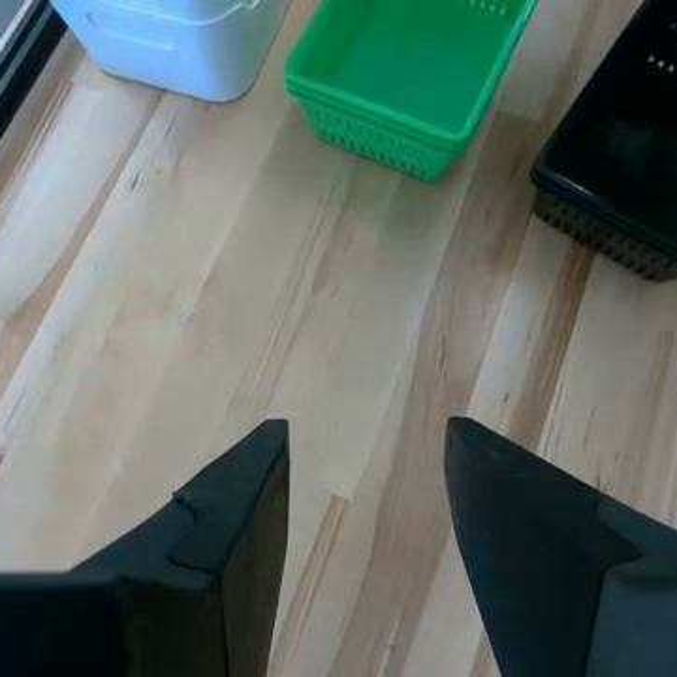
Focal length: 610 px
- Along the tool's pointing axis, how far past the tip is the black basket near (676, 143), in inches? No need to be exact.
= 11
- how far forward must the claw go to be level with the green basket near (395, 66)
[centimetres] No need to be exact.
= 37
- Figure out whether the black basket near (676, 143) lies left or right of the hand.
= right
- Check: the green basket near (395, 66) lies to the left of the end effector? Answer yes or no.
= no
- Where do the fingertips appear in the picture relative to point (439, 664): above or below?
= above
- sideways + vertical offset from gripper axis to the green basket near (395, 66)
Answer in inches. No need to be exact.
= right: 2 and up: 4
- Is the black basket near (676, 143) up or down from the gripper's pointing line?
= up
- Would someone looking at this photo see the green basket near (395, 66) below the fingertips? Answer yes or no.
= no
